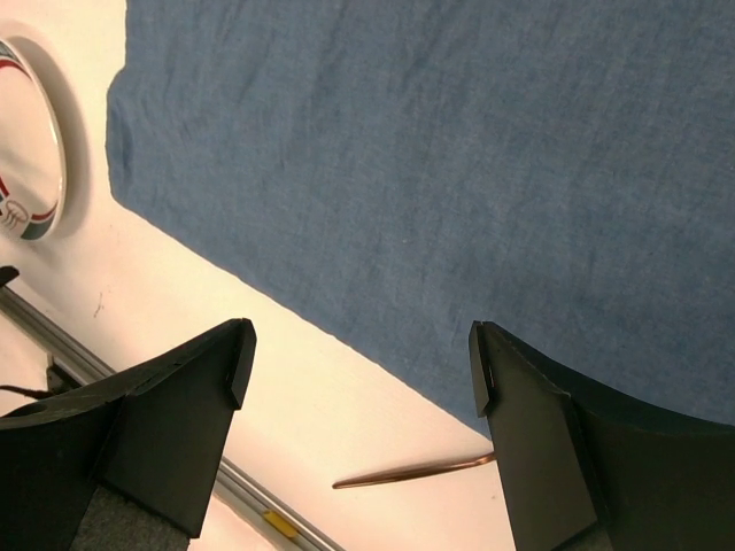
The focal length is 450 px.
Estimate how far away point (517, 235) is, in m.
0.231
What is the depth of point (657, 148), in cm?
19.1
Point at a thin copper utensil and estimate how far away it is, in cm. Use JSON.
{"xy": [438, 467], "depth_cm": 29.8}
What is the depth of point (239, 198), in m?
0.325
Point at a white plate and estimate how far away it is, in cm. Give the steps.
Location: (31, 148)
Edge pixels: (33, 71), (33, 239)
Apparent size = 239 − 71 = 168 px
Real size ≈ 17.4 cm
Depth = focal length × real size / apparent size = 450 × 17.4 / 168 = 46.6 cm
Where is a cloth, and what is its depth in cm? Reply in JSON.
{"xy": [415, 169], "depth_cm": 25.0}
